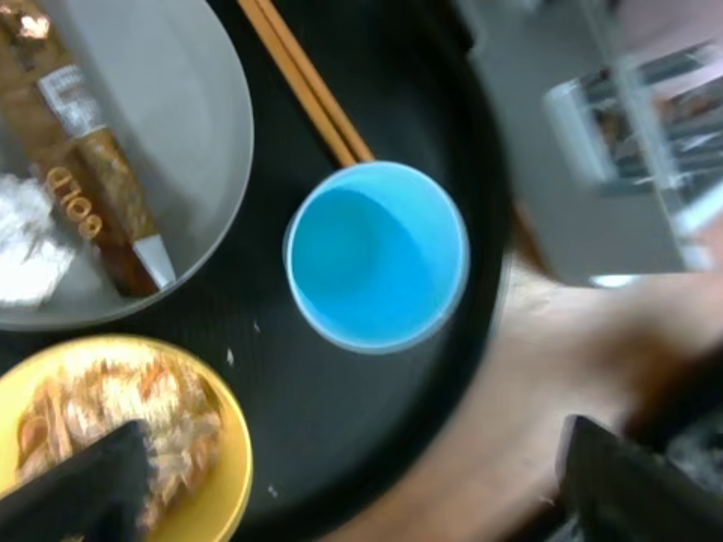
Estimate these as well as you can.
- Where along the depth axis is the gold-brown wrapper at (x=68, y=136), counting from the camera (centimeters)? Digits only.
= 21.9
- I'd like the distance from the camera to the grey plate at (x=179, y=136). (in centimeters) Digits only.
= 25.0
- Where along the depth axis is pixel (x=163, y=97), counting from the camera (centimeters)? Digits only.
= 24.6
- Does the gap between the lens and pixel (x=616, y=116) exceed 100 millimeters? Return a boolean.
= true
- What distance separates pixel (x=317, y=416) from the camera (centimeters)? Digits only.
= 28.9
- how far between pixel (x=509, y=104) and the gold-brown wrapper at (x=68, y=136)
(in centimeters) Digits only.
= 22.6
